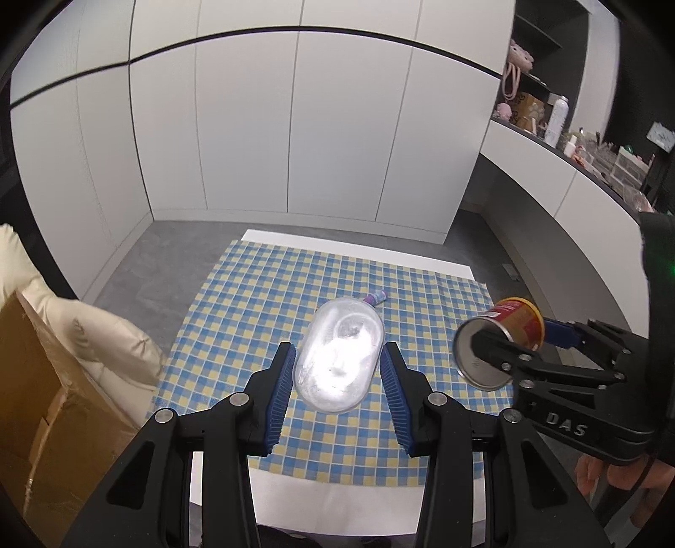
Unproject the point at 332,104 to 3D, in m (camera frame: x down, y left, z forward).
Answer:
(-0.776, 0.014, 0.919)

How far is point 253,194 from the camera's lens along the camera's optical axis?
125.3 cm

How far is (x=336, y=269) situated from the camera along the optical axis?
20.40 inches

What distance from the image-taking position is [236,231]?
132.4 cm

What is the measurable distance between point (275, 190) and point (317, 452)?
1218 millimetres

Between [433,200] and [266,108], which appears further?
[433,200]

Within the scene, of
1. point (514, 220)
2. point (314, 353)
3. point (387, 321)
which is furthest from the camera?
point (514, 220)

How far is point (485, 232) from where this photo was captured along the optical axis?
66.07 inches

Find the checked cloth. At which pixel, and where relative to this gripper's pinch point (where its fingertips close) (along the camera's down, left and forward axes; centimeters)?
[253,295], offset (-1.6, 14.5, 31.4)

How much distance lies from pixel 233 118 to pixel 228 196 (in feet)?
1.427

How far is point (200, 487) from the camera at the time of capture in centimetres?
21.6

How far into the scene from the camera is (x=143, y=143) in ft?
3.159

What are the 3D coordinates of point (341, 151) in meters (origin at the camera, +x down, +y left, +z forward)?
(-0.617, -0.025, 1.082)

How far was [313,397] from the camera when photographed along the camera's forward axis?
11.3 centimetres

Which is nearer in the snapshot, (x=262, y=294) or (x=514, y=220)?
(x=262, y=294)

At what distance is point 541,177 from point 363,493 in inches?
39.17

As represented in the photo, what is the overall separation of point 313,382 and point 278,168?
1.232m

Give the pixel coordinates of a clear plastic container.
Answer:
(340, 354)

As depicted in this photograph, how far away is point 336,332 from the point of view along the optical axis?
121 mm
